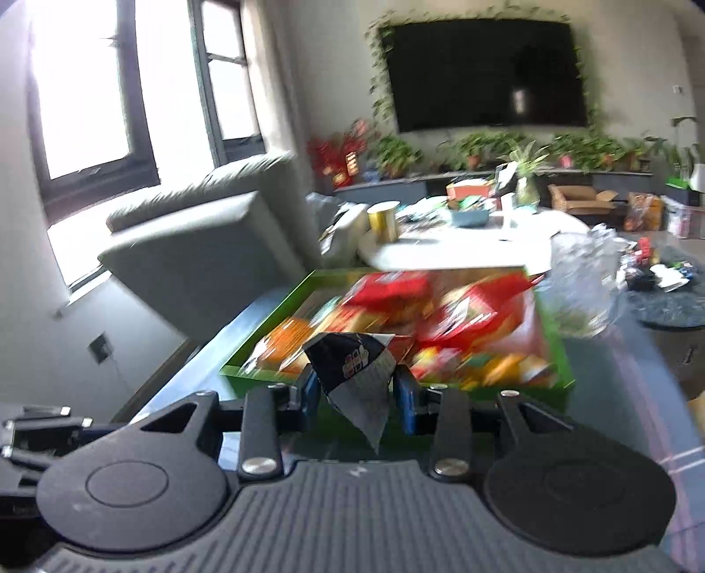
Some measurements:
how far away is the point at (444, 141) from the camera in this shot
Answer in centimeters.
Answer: 224.1 cm.
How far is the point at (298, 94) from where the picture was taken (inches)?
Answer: 86.8 in.
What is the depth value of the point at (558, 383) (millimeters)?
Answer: 173 mm.
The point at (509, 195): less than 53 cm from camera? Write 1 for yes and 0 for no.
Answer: 0
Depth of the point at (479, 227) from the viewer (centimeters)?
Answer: 99.5 cm.
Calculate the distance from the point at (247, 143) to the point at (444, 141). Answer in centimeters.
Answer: 144.7 cm.
